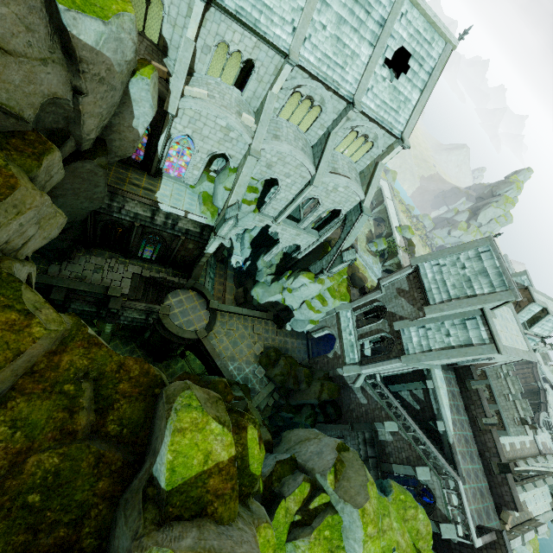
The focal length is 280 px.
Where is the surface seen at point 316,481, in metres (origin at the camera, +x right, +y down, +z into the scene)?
(2.08, 10.63, 14.33)

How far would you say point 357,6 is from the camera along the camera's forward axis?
18.6 metres

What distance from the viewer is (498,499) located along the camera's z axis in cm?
2209

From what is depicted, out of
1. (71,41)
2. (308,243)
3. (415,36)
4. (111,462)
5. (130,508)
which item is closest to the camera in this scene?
(130,508)

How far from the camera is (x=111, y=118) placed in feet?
45.9

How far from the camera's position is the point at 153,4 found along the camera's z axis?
25.5 meters

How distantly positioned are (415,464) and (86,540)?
23.4 metres

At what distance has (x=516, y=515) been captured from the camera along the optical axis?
2944 cm

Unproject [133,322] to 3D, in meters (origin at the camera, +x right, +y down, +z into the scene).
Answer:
(-13.44, 4.34, 25.98)

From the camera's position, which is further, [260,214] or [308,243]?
[308,243]

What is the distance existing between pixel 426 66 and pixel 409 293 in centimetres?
1863

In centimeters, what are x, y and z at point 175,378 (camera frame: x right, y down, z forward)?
(-554, 559, 1521)

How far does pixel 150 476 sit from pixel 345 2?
27411 mm

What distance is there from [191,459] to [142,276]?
70.1ft

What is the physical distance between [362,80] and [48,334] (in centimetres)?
2426

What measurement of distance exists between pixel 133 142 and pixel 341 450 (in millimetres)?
21562

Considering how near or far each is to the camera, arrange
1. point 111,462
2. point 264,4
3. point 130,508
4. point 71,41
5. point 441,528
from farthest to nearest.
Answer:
point 441,528
point 264,4
point 71,41
point 111,462
point 130,508

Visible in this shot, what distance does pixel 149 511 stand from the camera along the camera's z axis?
7.54m

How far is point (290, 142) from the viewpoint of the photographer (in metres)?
21.6

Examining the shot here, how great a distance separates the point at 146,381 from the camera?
10.4 metres

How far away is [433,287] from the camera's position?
23.6m

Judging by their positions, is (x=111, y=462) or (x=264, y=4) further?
(x=264, y=4)
